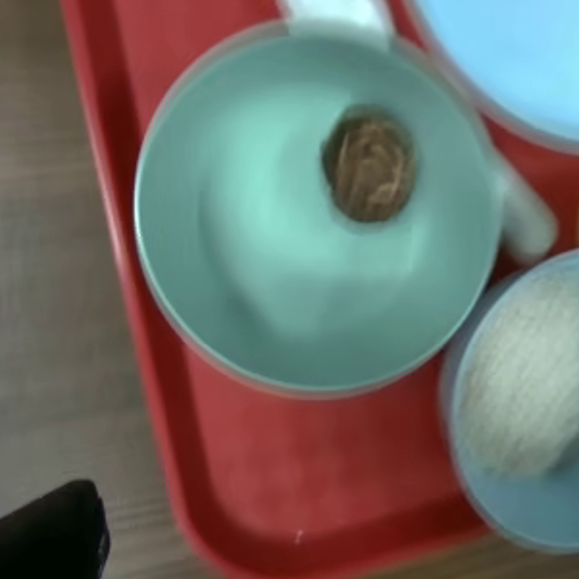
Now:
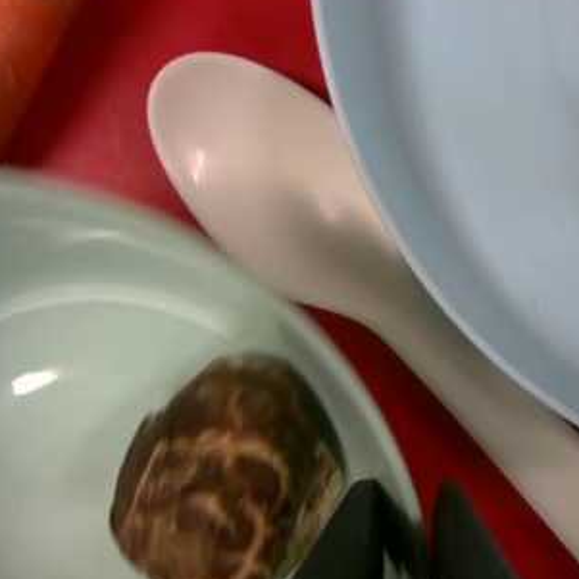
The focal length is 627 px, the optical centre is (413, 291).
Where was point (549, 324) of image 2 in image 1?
[472, 70]
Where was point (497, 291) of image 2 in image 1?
[451, 50]
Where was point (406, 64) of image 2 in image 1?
out of view
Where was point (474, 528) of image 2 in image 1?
on the gripper
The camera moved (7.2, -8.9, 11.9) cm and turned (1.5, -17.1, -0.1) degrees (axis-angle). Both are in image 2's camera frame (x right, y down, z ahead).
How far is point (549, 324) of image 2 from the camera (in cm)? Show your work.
Match in image 1: (472, 70)
Lens distortion: small
Without the rotation = (472, 70) rotated by (-1.5, 17.1, 0.1) degrees = (671, 72)
Disparity in y = 72 − 324 = -252 px
Pixels from centre = 72 − 291 = -219 px
Depth = (focal length × move down − pixels from centre × move ahead) / disparity = (627 × (-8.9) − (-219) × 11.9) / (-252) = (-5580.3 − (-2606.1)) / (-252) = -2974.2 / (-252) = 11.8 cm
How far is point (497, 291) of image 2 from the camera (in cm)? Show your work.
Match in image 1: (451, 50)
Lens distortion: small
Without the rotation = (451, 50) rotated by (-1.5, 17.1, 0.1) degrees = (647, 54)
Disparity in y = 54 − 291 = -237 px
Pixels from centre = 54 − 291 = -237 px
Depth = (focal length × move down − pixels from centre × move ahead) / disparity = (627 × (-8.9) − (-237) × 11.9) / (-237) = (-5580.3 − (-2820.3)) / (-237) = -2760 / (-237) = 11.6 cm
